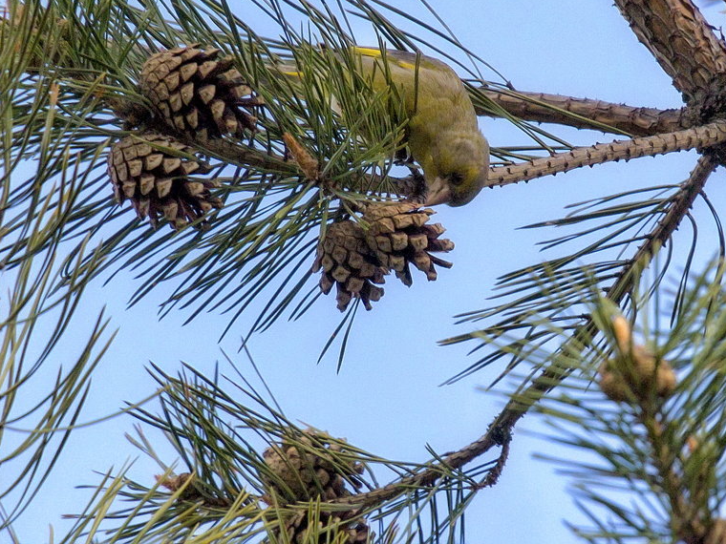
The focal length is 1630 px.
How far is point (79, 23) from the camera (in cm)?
66.3
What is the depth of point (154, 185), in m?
0.648
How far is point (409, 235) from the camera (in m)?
0.686
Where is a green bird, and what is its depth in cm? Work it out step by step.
Location: (432, 120)
Edge pixels: (388, 49), (476, 195)
Size in pixels = √((476 - 388)² + (195 - 49)²) = 170 px
Physical size ≈ 8.9 cm
Depth = focal length × physical size / size in pixels = 1630 × 8.9 / 170 = 85.3 cm
